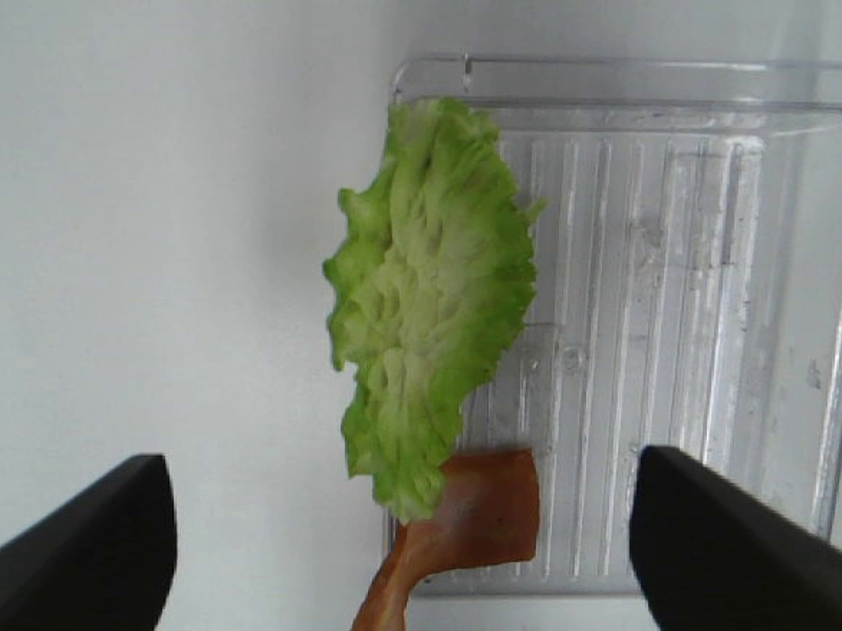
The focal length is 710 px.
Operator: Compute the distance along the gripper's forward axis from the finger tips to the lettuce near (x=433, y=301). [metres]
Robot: 0.097 m more.
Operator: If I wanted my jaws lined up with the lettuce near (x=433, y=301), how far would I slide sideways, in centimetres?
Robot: Roughly 1.1 cm to the right for the lettuce near (x=433, y=301).
